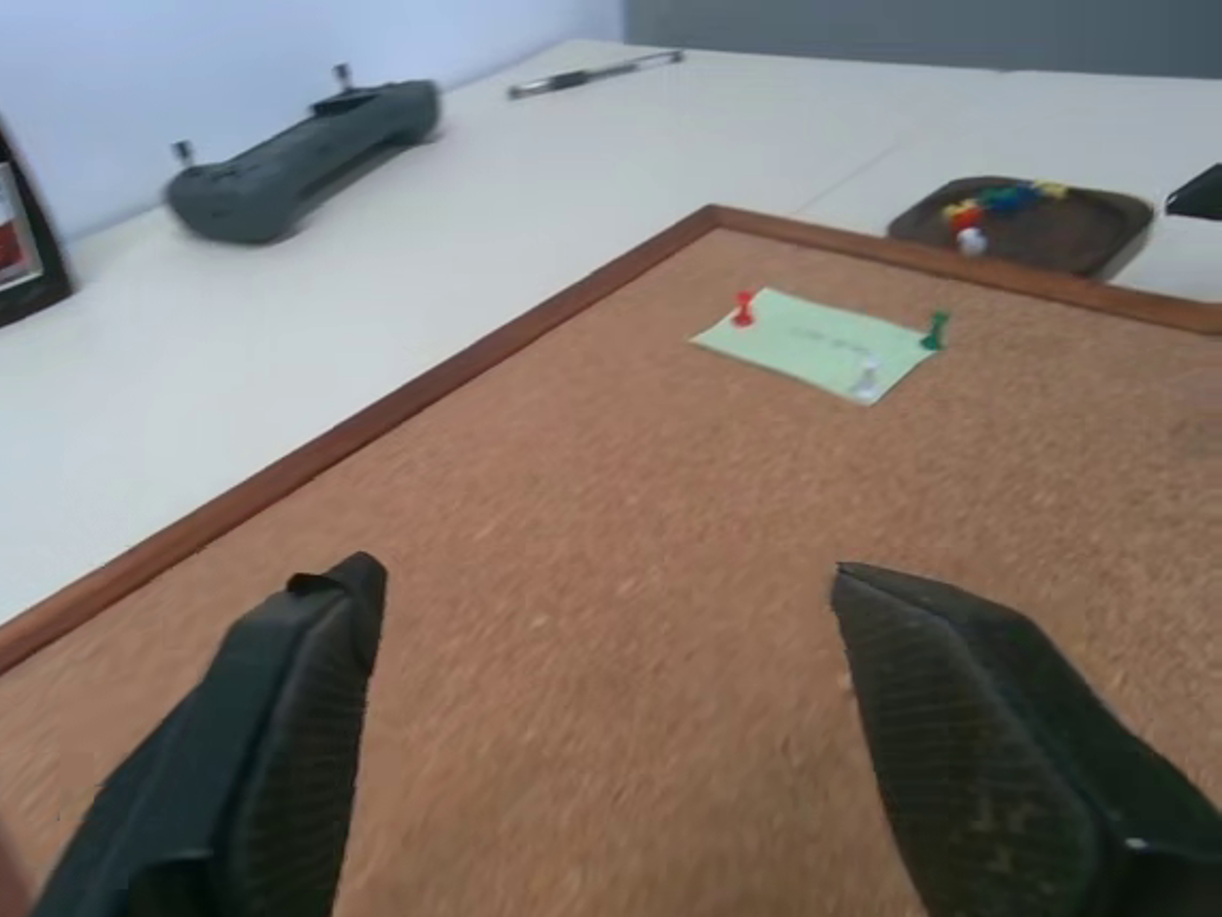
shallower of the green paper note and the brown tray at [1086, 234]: The green paper note
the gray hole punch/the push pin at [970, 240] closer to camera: The push pin
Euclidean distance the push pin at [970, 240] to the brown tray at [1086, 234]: 4.6 centimetres
